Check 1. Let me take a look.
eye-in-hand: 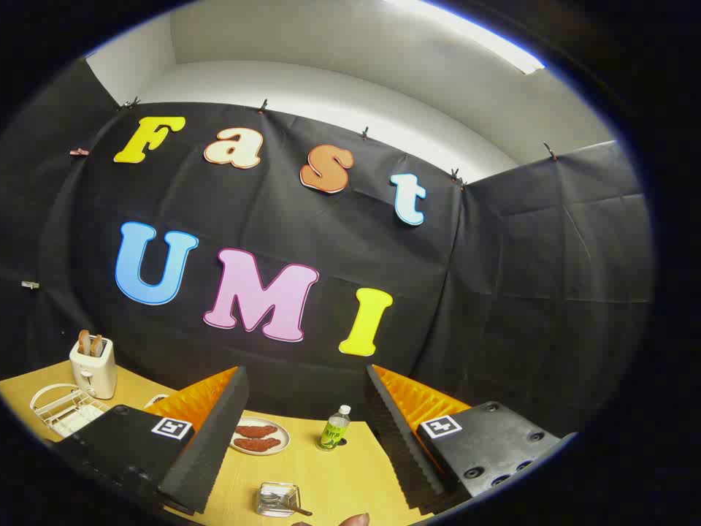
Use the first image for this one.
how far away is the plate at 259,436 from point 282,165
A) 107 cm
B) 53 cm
A
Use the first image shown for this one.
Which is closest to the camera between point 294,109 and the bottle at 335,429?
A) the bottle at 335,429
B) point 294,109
A
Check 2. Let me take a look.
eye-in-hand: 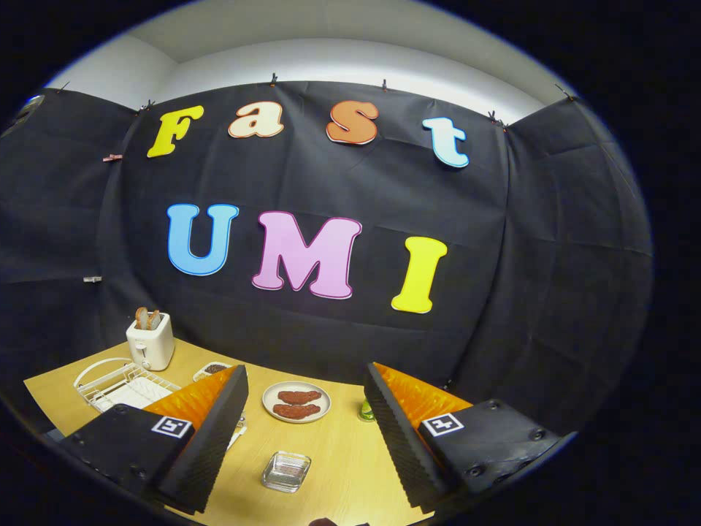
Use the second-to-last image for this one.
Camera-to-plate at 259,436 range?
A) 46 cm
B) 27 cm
A
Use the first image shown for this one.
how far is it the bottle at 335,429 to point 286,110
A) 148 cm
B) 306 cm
A
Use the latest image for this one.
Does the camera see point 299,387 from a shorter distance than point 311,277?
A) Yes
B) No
A
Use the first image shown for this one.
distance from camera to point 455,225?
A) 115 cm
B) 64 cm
A
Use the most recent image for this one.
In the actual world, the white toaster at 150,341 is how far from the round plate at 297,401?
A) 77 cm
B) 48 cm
B
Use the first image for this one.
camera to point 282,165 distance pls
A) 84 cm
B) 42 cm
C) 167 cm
A
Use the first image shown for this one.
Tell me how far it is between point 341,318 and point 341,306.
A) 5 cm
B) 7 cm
A
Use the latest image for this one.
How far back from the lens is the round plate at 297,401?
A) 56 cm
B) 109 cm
A
